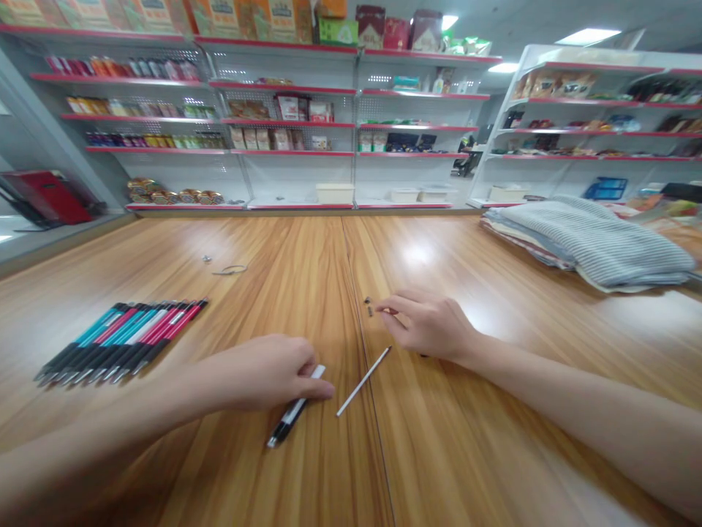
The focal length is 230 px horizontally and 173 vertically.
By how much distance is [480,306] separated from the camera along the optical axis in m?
0.345

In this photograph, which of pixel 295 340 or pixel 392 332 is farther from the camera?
pixel 392 332

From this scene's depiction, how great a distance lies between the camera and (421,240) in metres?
0.570

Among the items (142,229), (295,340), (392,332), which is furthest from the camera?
(142,229)

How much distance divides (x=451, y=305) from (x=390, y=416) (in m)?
0.152

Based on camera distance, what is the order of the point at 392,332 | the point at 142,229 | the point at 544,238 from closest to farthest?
1. the point at 392,332
2. the point at 544,238
3. the point at 142,229

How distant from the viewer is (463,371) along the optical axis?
25.0 centimetres

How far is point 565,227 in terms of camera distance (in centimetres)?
45.4

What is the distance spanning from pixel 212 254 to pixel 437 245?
50.8cm

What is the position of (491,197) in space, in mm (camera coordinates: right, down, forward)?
(1835, -1151, 2917)

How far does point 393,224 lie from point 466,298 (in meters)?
0.393

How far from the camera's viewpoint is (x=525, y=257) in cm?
49.8

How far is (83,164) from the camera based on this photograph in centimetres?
220.8

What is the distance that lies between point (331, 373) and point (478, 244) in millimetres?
513

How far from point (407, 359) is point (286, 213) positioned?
0.670 meters

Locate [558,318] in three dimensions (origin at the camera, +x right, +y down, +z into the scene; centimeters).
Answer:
(30.3, 10.7, 32.1)

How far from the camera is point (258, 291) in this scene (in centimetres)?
37.9

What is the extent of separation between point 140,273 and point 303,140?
7.908ft

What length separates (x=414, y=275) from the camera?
0.425 m

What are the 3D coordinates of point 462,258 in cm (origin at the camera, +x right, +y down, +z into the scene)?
(24.4, -1.3, 48.7)

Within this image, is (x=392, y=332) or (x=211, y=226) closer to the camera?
(x=392, y=332)

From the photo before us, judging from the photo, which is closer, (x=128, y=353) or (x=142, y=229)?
(x=128, y=353)

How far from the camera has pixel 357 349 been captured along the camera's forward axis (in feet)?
0.907
